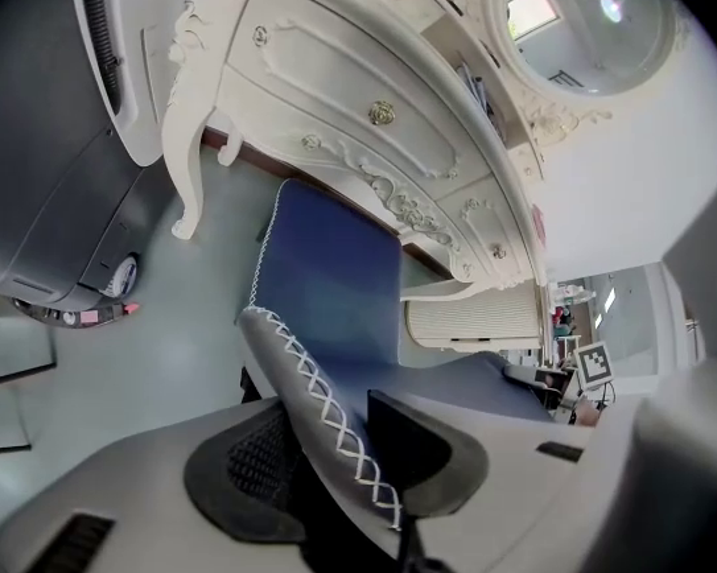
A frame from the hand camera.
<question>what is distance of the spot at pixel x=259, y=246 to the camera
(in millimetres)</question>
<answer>~726 millimetres</answer>
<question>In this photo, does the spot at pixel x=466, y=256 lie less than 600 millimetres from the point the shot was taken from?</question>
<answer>Yes</answer>
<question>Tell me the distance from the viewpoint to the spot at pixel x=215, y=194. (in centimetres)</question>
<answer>~63.8 centimetres</answer>
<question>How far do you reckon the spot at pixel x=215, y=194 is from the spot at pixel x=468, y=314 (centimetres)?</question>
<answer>~124.8 centimetres</answer>
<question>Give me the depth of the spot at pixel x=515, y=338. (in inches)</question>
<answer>~30.5 inches</answer>
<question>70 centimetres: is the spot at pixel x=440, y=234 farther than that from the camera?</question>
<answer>No</answer>
